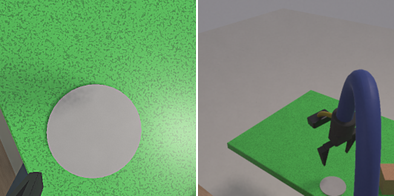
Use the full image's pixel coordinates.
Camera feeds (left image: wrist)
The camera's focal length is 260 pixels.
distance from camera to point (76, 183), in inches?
9.6
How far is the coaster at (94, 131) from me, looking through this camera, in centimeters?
23.6
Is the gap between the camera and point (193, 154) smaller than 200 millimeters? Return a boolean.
False
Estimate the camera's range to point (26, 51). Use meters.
0.227
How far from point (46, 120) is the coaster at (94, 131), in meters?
0.044
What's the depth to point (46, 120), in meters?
0.235
